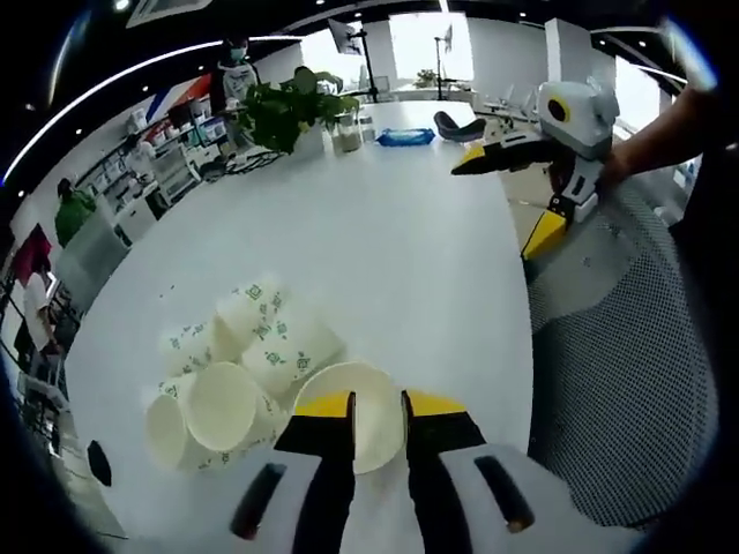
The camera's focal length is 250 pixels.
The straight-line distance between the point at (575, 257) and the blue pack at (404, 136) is 603 mm.
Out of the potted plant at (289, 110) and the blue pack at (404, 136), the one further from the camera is the blue pack.
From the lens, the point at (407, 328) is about 257 mm away.
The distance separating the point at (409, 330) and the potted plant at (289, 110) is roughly 634 mm.
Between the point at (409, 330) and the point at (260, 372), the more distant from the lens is the point at (409, 330).
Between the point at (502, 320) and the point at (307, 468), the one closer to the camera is the point at (307, 468).
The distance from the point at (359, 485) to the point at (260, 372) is 134 mm.
